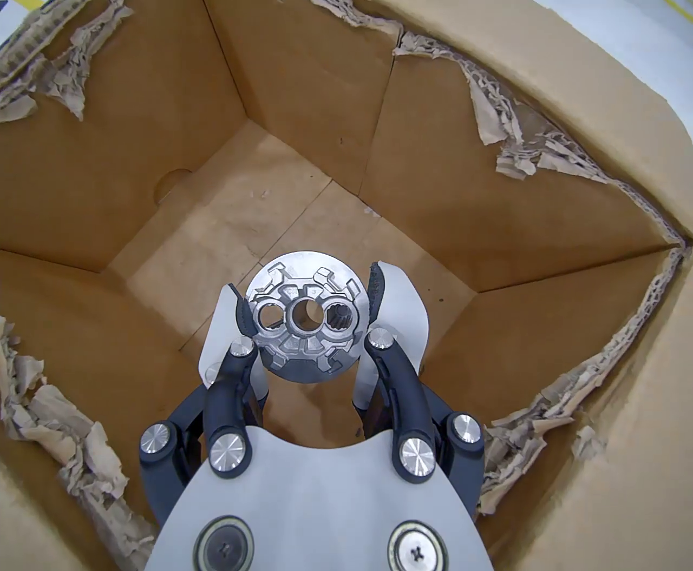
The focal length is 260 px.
How far away does the point at (287, 538) sit from the point where this was shot? Reply in plain English.
Answer:
Approximately 5.1 centimetres.
Let me know the depth of the point at (315, 566). Reply in plain English.
Answer:
The point at (315, 566) sits about 4.7 centimetres away.
Tell me the distance from the viewpoint to the point at (361, 532). Reply in plain English.
Answer:
Roughly 5.2 centimetres from the viewpoint.
